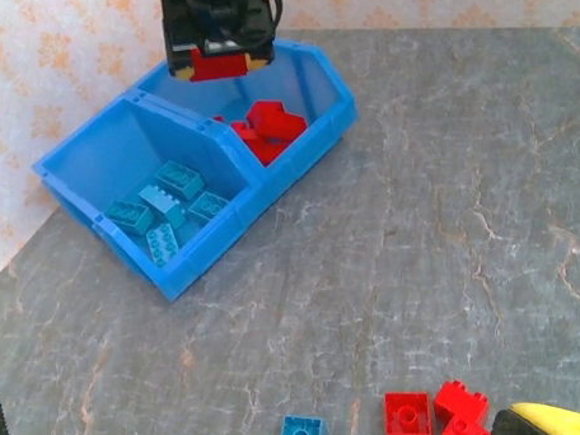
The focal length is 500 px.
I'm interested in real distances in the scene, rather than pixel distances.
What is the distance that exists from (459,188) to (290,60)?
0.24 meters

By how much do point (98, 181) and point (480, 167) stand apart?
452 millimetres

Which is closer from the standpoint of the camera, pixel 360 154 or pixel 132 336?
pixel 132 336

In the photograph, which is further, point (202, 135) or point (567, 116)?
point (567, 116)

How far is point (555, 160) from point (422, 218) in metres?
0.14

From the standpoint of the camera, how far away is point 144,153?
2.169ft

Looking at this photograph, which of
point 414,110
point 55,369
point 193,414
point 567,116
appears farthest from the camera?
point 414,110

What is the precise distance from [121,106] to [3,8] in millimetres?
189

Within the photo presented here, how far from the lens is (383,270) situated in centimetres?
48.4

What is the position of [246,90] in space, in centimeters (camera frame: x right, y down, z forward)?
(-6.3, -17.8, 71.2)

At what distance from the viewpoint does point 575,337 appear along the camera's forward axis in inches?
15.69

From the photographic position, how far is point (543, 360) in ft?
1.29

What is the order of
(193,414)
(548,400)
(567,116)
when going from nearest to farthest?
(548,400) < (193,414) < (567,116)

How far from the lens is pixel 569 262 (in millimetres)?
441

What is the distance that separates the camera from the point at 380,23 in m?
0.83

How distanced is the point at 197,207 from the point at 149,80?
188mm

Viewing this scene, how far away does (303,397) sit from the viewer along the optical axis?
0.42 meters

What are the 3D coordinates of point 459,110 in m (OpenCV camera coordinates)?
(0.194, -0.123, 0.602)

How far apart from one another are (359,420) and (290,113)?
1.243 ft

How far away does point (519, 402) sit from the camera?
1.238ft

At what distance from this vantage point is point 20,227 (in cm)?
66.5

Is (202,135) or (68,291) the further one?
(68,291)

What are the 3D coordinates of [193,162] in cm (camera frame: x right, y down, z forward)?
(-11.6, -6.6, 59.5)
